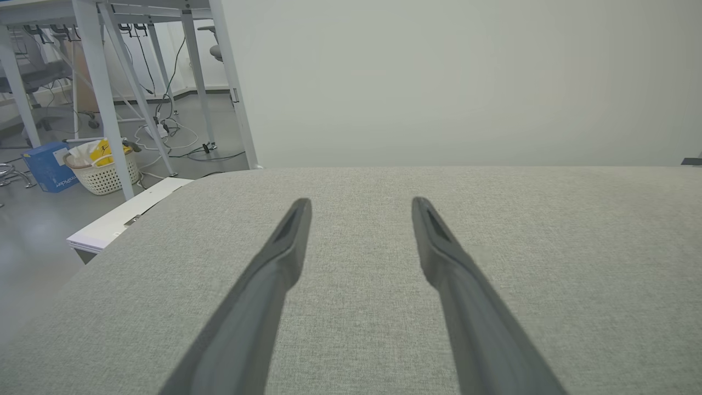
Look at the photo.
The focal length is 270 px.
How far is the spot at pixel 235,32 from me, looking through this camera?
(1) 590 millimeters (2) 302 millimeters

1

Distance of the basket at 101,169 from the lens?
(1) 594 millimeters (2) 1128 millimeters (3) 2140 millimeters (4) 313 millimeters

2

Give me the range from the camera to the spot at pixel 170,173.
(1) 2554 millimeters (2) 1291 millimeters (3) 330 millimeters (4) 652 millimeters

2

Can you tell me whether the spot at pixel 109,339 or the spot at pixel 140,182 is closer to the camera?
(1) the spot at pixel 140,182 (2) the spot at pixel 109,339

2

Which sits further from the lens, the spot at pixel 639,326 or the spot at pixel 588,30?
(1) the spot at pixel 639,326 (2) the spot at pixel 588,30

2

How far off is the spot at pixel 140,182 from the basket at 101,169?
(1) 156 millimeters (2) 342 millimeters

1

